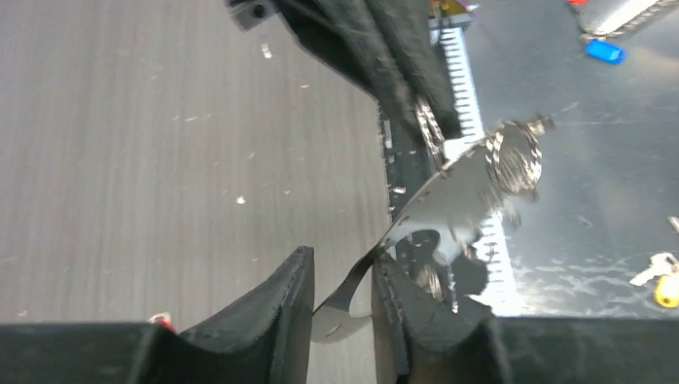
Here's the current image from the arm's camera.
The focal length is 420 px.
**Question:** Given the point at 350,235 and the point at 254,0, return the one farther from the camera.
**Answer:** the point at 350,235

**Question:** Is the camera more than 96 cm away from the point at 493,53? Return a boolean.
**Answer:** false

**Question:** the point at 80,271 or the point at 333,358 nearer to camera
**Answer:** the point at 333,358

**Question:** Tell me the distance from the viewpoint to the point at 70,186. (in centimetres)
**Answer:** about 60.2 cm

